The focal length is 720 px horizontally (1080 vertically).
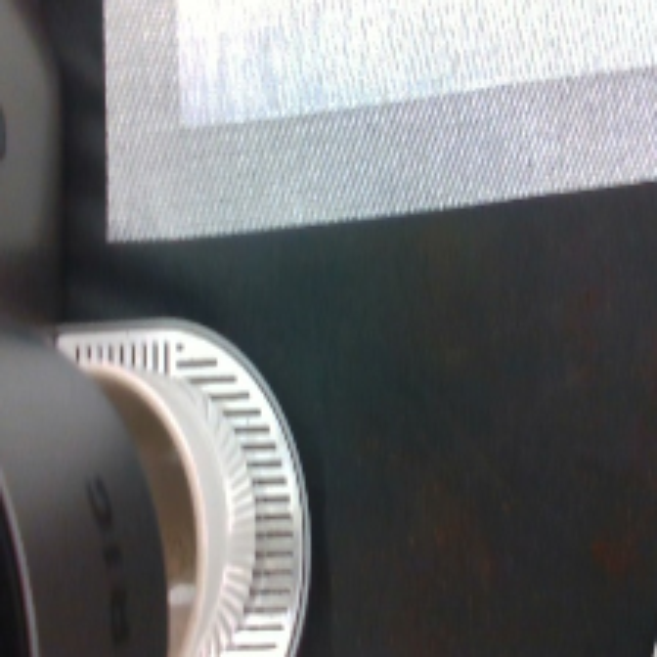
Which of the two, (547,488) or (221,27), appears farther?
(221,27)

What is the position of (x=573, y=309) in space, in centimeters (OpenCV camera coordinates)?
(12.2, -0.7, 37.6)

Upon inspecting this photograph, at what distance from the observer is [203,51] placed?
40.1cm

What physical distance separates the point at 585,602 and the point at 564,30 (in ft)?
0.66

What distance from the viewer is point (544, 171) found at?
38.4 centimetres

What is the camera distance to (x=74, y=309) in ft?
1.26

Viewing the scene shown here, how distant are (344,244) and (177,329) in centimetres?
9.3

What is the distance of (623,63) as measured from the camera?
0.39 m

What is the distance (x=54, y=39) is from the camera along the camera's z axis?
40.0 cm

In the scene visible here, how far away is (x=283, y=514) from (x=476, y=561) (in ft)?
0.33

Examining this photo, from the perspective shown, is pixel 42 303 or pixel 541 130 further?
pixel 541 130

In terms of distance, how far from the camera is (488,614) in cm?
36.5

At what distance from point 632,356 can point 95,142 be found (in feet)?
0.97

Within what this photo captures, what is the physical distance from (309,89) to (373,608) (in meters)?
0.19

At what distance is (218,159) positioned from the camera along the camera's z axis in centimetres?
39.4

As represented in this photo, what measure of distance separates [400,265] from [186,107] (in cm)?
13.2

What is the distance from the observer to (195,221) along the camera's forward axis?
39.1 centimetres

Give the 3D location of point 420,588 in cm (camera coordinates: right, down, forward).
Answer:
(4.2, 8.8, 36.8)

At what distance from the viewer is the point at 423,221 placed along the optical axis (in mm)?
385

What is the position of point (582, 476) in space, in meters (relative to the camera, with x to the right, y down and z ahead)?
(0.123, 0.050, 0.368)

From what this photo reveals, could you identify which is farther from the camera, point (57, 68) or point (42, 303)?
point (57, 68)
